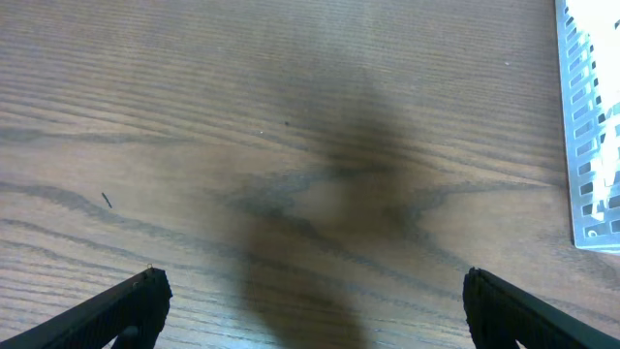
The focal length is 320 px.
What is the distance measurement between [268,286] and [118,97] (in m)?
0.183

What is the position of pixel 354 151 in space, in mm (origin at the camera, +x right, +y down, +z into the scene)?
(30, -17, 224)

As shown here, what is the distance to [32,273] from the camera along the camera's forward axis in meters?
0.202

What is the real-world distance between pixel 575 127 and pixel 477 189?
81 millimetres

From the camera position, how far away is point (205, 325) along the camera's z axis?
0.627ft

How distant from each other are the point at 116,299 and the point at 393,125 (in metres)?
0.199

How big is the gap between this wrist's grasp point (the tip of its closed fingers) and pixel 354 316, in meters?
0.112

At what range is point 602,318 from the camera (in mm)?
187

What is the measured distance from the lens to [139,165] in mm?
224

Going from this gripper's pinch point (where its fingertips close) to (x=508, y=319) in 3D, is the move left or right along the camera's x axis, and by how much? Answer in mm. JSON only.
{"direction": "right", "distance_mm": 47}

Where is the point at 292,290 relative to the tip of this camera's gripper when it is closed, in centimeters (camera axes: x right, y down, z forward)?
(-1.2, 3.8, 10.1)

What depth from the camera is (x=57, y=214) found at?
21.3 centimetres

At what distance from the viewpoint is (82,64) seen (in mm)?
251

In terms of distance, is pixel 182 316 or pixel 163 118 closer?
pixel 182 316

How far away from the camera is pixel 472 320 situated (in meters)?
0.090

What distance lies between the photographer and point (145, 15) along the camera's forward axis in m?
0.265

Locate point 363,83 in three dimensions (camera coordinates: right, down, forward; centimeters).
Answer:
(3.9, -7.0, 24.0)

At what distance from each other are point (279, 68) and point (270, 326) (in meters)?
0.184

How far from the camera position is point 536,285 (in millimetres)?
194

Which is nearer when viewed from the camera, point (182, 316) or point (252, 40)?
point (182, 316)

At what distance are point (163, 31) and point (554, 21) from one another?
32.3 centimetres

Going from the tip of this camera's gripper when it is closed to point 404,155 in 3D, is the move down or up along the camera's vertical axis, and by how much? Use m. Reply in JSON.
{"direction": "up", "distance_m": 0.048}

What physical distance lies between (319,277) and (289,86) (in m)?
0.141

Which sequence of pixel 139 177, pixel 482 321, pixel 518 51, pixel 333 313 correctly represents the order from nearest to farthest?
pixel 482 321 → pixel 333 313 → pixel 139 177 → pixel 518 51

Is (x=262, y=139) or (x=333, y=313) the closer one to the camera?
(x=333, y=313)

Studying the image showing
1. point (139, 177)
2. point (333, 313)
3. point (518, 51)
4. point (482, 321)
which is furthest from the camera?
point (518, 51)

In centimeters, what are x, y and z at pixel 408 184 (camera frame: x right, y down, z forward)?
(6.6, 0.6, 21.5)
